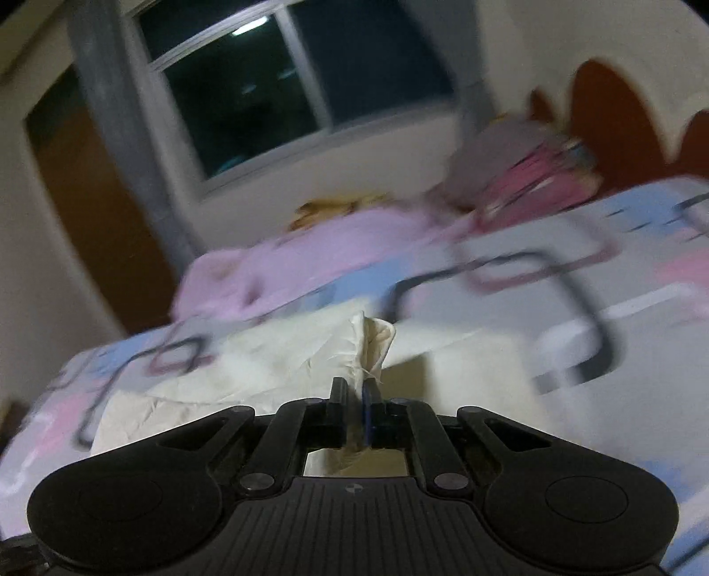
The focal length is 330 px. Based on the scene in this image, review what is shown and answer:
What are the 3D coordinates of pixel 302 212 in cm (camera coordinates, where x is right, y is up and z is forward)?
(-25.7, 45.7, 151.5)

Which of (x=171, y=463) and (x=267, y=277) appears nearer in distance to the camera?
(x=171, y=463)

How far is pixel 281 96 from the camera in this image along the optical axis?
1.537 meters

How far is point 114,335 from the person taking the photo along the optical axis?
2190 mm

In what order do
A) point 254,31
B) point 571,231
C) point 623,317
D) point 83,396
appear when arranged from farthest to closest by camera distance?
point 254,31, point 83,396, point 571,231, point 623,317

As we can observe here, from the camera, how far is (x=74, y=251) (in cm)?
182.7

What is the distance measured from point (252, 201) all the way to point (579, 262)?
1781mm

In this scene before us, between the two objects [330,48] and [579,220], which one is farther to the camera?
[330,48]

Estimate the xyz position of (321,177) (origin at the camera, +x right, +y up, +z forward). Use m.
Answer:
(-0.194, 0.727, 1.743)

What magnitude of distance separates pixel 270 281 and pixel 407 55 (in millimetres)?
1551

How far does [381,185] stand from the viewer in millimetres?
1754

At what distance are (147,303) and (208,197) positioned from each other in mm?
921

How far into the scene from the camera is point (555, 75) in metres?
1.079

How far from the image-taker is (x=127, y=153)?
4.616 feet

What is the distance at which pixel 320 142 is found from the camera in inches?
65.63

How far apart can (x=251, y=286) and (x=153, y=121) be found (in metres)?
1.669

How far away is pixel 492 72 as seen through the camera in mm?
1350

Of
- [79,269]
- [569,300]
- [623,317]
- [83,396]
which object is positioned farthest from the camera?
[79,269]

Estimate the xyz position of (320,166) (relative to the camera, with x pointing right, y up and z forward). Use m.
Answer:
(-0.200, 0.789, 1.718)

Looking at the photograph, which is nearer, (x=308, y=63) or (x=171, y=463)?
(x=171, y=463)

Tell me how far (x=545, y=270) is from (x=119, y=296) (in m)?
2.617

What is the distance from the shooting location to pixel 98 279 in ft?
6.439
